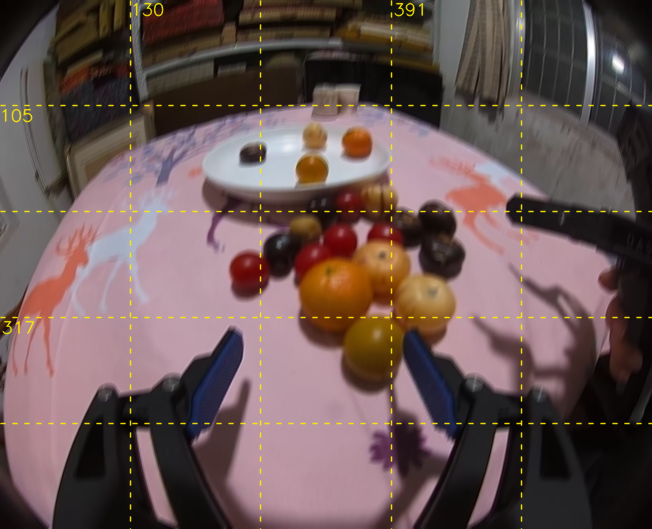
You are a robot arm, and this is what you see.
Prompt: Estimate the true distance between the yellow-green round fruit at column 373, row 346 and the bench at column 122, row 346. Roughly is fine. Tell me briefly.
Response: Somewhere around 18 cm.

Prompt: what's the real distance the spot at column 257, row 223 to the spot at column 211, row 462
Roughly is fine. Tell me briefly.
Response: About 22 cm, straight-line.

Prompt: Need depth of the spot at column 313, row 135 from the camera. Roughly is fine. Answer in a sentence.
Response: It's about 35 cm away.

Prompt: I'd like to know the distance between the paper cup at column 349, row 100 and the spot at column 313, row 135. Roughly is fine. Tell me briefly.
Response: Somewhere around 33 cm.

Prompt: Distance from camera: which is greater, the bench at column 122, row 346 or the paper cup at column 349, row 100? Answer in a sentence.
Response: That would be the paper cup.

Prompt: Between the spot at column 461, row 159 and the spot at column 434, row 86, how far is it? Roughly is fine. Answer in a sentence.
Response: I get 146 cm.

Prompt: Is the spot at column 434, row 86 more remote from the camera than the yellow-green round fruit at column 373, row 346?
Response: yes

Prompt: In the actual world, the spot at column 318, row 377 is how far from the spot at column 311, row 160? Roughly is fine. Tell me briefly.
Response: Roughly 22 cm.

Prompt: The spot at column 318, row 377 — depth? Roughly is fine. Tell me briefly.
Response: Close to 14 cm.

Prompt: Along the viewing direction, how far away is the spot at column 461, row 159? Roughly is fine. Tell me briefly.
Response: 40 cm from the camera.

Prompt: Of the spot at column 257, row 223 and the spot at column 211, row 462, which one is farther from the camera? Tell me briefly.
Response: Farther: the spot at column 257, row 223

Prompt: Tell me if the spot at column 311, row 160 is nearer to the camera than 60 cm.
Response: yes

